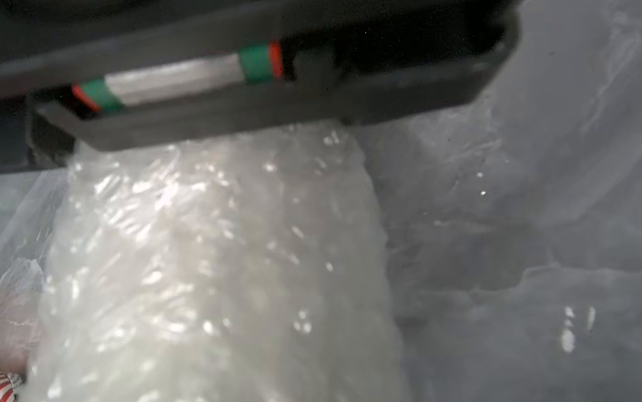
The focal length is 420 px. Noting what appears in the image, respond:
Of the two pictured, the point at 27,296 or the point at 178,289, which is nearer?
the point at 178,289

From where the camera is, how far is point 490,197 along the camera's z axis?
0.164m

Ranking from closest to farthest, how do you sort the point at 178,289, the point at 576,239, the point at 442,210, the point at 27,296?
the point at 178,289 < the point at 576,239 < the point at 442,210 < the point at 27,296

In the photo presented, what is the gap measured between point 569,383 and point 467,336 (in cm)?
2.7

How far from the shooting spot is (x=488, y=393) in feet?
0.483

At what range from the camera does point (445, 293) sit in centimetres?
16.1

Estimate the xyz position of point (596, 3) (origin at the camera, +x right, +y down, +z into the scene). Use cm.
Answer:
(9.1, -6.4, 16.9)

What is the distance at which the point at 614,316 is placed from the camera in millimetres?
140

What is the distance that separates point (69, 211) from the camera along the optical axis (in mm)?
68

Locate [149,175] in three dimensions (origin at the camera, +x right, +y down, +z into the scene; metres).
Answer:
(-0.028, -0.004, 0.064)

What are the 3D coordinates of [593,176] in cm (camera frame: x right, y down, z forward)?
(8.0, -0.8, 15.2)

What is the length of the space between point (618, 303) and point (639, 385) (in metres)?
0.019

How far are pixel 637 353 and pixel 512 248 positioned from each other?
0.124 ft

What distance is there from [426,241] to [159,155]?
0.124 metres

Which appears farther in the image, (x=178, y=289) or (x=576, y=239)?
(x=576, y=239)

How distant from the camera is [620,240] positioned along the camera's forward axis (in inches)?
5.69

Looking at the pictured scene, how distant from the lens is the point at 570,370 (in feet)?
0.461

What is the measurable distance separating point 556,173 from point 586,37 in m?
0.047

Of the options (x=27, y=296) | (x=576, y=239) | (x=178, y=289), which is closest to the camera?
(x=178, y=289)

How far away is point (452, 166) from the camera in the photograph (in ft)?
0.571

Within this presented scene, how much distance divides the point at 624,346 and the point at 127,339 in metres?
0.135

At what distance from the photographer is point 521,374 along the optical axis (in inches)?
5.70
